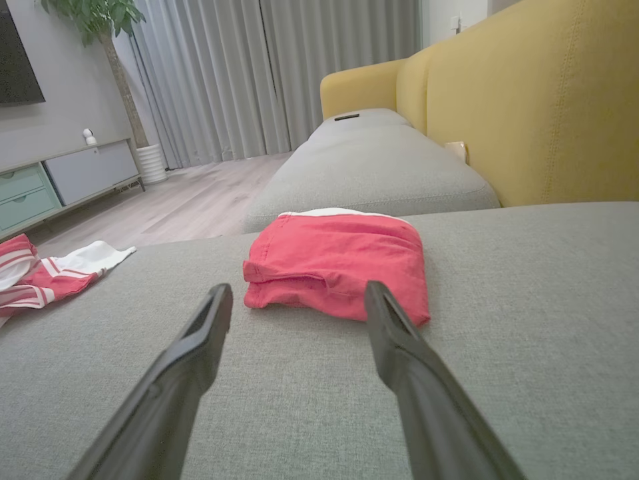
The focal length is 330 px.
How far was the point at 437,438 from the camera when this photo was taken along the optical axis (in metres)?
0.061

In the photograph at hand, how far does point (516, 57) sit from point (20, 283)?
890 millimetres

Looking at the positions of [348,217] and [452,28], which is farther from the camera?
[452,28]

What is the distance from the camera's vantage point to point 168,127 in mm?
4031

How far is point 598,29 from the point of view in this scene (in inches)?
19.92

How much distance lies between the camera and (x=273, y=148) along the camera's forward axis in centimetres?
402.2

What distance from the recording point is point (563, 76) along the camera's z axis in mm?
546

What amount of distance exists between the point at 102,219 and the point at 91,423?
2.632 m

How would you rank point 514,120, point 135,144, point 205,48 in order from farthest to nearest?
1. point 205,48
2. point 135,144
3. point 514,120

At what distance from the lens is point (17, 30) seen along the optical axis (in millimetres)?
2346

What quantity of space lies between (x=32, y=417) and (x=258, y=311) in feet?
0.647

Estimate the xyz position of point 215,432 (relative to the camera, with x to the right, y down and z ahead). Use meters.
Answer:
(-0.067, 0.124, 0.197)

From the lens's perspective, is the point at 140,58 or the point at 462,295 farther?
the point at 140,58

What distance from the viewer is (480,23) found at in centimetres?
97.9

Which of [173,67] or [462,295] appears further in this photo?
[173,67]

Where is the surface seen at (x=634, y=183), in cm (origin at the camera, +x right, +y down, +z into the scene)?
(52.0, -9.3, 56.8)

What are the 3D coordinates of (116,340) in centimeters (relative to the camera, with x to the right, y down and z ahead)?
(-19.3, 9.5, 28.9)

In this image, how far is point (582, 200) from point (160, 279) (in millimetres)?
691

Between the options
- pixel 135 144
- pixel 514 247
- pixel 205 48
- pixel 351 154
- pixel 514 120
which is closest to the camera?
pixel 514 247

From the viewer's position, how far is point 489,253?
344mm

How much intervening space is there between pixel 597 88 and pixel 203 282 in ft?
2.099

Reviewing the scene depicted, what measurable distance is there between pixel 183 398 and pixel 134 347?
0.838 feet

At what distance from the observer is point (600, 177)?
57.4cm
